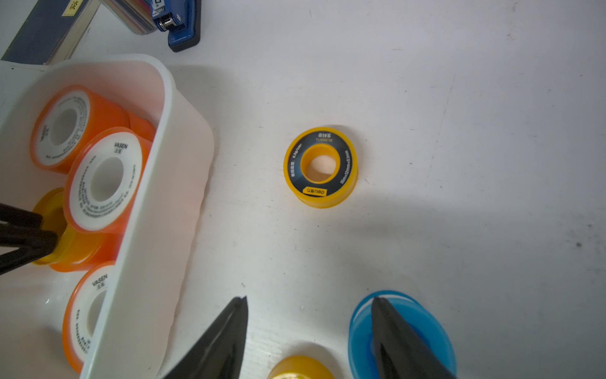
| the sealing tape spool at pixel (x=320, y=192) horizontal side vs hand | Right. |
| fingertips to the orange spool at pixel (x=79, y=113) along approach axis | 4.6 inches. |
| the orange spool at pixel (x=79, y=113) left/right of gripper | Left. |
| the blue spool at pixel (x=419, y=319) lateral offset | Right 2.4 inches. |
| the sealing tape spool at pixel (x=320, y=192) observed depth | 5.9 inches. |
